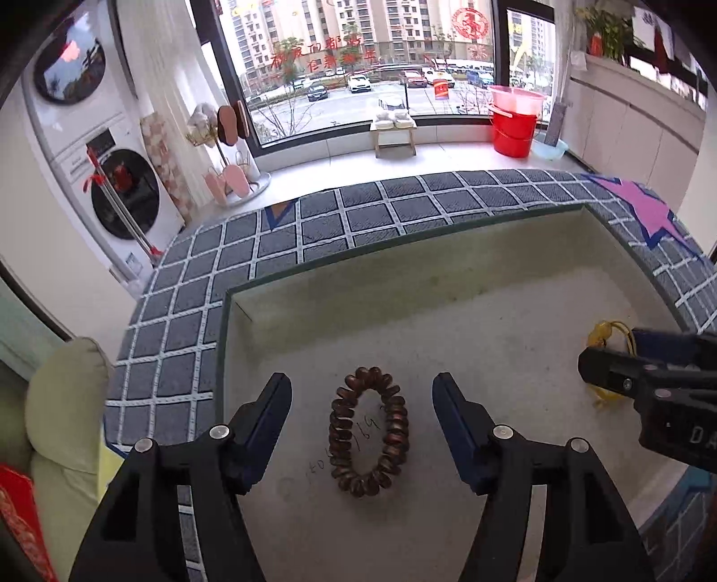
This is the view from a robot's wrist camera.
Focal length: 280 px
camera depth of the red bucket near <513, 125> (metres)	1.216
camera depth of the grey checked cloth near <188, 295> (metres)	0.216
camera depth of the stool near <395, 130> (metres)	1.386
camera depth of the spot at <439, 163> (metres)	1.400
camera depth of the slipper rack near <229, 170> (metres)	1.294
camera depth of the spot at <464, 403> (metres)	0.085
